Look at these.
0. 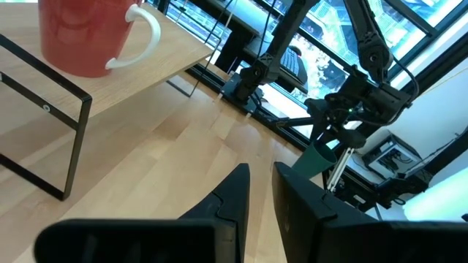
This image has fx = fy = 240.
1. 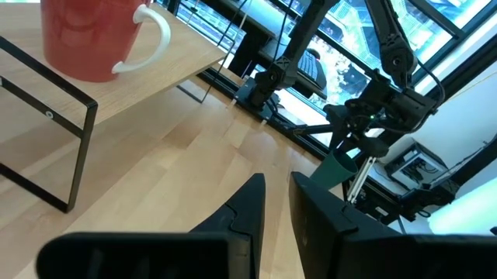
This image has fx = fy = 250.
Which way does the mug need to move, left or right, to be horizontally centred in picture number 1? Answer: right
